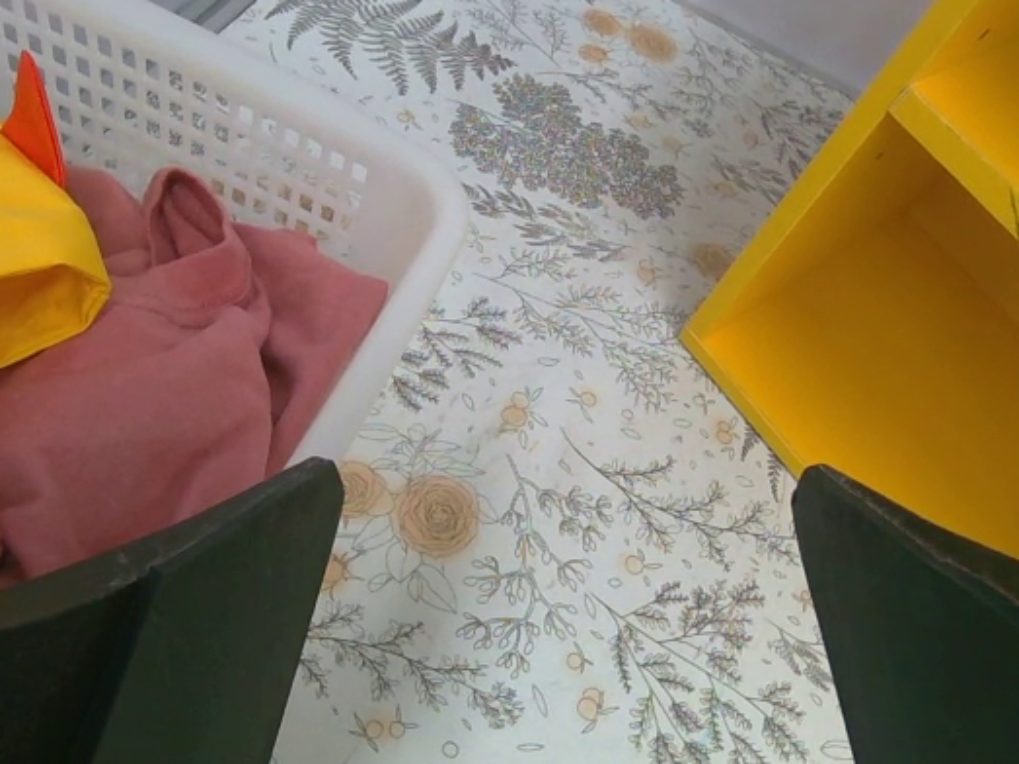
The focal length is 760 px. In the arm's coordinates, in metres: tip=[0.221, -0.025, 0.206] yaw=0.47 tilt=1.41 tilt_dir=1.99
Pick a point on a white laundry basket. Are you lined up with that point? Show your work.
White laundry basket: pixel (150, 94)
Where the gripper would land if it went straight down: (424, 667)
Error right in the image ≈ -0.144 m
Error up in the image ≈ 0.207 m
Image right, in the arm's axes = (cos(yaw), sin(yaw)) = (cos(0.47), sin(0.47)) = (0.892, 0.453)
Image up, in the arm's axes = (-sin(yaw), cos(yaw)) = (-0.453, 0.892)
Move = error right × image right + error up × image up = -0.144 × (0.892, 0.453) + 0.207 × (-0.453, 0.892) = (-0.222, 0.119) m
Target = tip + move = (0.221, -0.025) + (-0.222, 0.119) = (-0.001, 0.094) m
Length of the move = √((-0.222)² + 0.119²) = 0.252 m
Lined up (within 0.02 m)? 0.252 ≥ 0.02, so no
